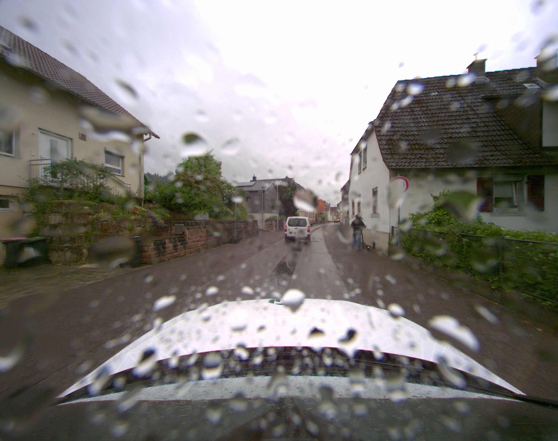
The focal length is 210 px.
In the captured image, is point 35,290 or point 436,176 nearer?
point 35,290

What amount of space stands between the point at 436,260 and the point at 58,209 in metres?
12.0

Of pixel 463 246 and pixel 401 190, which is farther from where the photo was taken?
pixel 401 190

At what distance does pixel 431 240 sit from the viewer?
18.5 feet

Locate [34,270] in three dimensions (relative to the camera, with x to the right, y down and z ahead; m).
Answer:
(-7.84, 1.61, 6.58)

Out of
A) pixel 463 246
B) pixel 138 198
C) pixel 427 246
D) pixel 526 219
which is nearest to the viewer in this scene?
pixel 463 246

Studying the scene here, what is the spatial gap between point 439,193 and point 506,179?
2.33 m

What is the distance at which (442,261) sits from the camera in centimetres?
512

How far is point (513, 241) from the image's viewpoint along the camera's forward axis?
25.1 feet

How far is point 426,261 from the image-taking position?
586 centimetres

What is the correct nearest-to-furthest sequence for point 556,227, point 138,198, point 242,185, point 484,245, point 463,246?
point 484,245, point 463,246, point 556,227, point 138,198, point 242,185

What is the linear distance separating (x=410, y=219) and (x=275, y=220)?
1960 cm

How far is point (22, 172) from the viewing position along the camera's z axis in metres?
7.29

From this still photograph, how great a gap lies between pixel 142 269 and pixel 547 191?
14.1 m

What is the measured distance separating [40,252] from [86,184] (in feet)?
9.75

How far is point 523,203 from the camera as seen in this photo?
7.56 m

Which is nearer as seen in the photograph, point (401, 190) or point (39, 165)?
point (401, 190)

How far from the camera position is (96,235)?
7.52 metres

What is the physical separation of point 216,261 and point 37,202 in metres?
6.64

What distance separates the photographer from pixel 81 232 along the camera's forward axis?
7.21 meters

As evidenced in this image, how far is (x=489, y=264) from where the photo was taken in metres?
3.90

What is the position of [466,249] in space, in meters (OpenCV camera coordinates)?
(3.96, 0.64, 4.50)

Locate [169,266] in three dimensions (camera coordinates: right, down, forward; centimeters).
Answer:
(-369, 152, 679)
